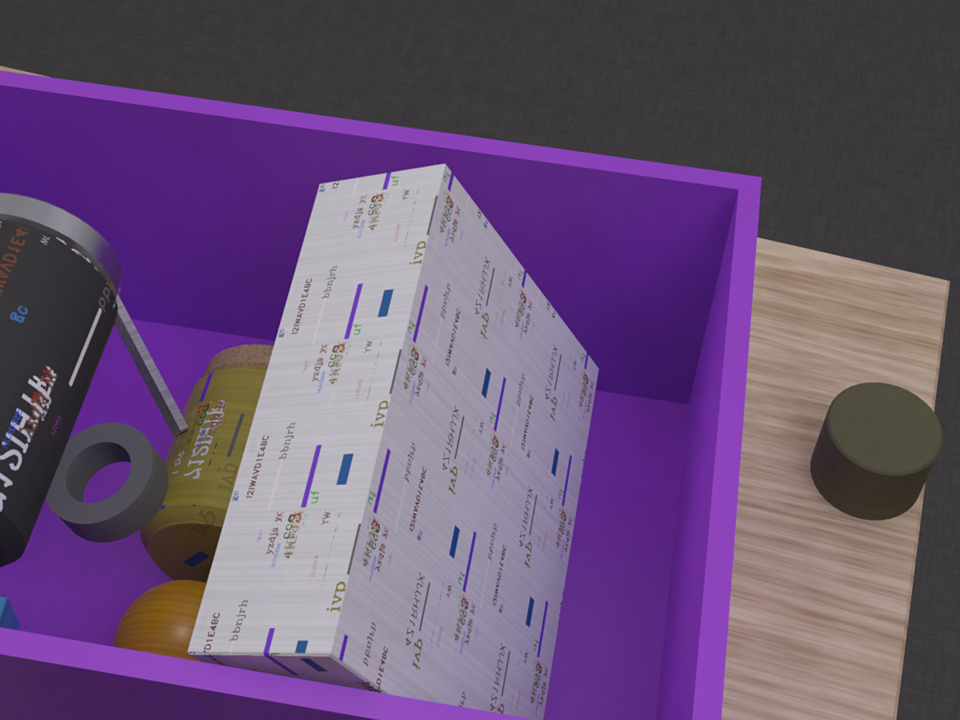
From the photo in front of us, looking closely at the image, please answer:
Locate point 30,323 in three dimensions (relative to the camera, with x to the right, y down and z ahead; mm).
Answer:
(-183, -15, 605)

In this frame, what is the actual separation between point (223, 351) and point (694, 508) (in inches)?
9.88

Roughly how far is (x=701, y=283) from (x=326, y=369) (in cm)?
24.4

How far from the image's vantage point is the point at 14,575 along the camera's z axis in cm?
74.5

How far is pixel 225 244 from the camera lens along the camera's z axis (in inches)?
30.97

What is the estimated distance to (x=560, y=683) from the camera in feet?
2.353

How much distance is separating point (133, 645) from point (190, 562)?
0.060 m

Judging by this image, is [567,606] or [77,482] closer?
[77,482]

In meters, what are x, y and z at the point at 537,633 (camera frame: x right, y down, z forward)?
(0.025, 0.119, 0.648)

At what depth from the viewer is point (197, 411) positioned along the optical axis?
2.373 ft

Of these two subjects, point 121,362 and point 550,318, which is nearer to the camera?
point 550,318

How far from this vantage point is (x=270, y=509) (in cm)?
55.4

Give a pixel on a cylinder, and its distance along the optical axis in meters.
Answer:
[875, 450], 0.759 meters

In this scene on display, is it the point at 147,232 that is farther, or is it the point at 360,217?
the point at 147,232

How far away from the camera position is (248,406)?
0.715 m

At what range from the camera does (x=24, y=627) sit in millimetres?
727

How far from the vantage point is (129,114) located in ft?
2.375

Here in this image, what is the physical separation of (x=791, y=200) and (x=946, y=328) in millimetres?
245
